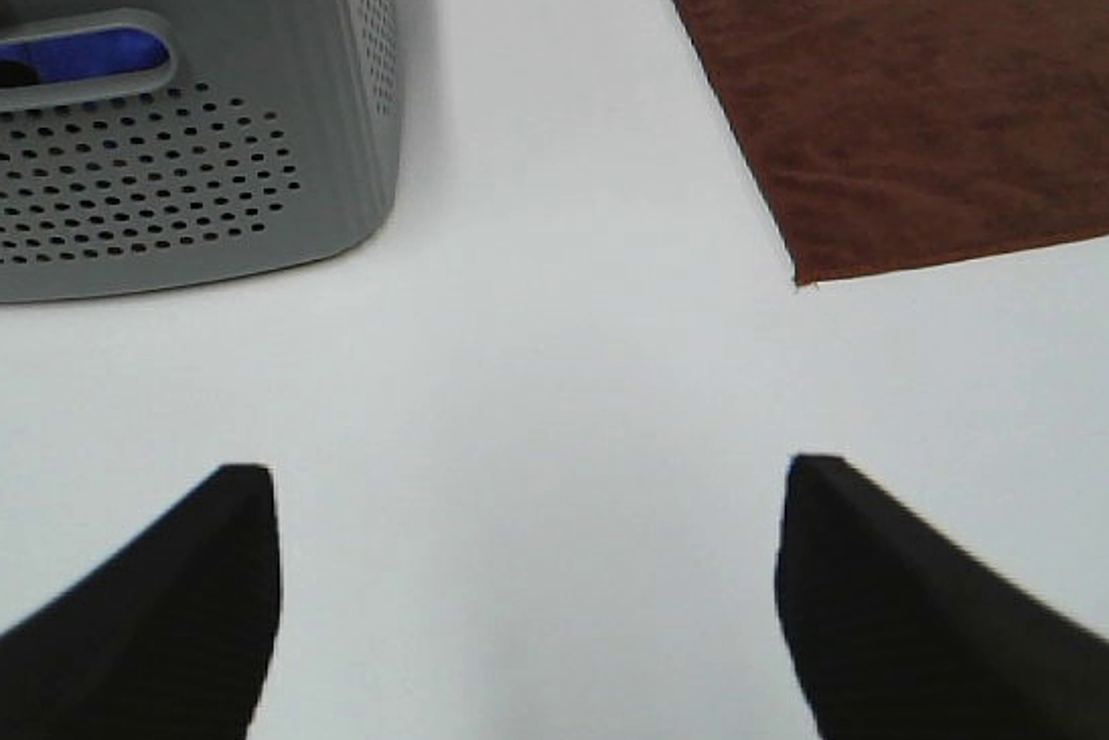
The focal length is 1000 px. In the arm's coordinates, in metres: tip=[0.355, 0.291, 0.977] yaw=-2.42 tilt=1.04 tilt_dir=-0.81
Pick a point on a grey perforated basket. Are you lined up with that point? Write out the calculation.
Grey perforated basket: at (144, 128)
Where the gripper would land if lowered vertically: below the picture
Gap right in the picture ≈ -0.152 m
Gap up in the picture ≈ 0.232 m
Picture right, in the arm's axes = (cos(yaw), sin(yaw)) = (cos(-2.42), sin(-2.42)) = (-0.751, -0.661)
Picture up, in the arm's axes = (-sin(yaw), cos(yaw)) = (0.661, -0.751)
Move = gap right × picture right + gap up × picture up = -0.152 × (-0.751, -0.661) + 0.232 × (0.661, -0.751) = (0.268, -0.074) m
Goal = tip + move = (0.355, 0.291) + (0.268, -0.074) = (0.623, 0.217) m
Distance to move = √(0.268² + (-0.074)²) = 0.278 m
Lined up (within 0.02 m)? 0.278 ≥ 0.02, so no
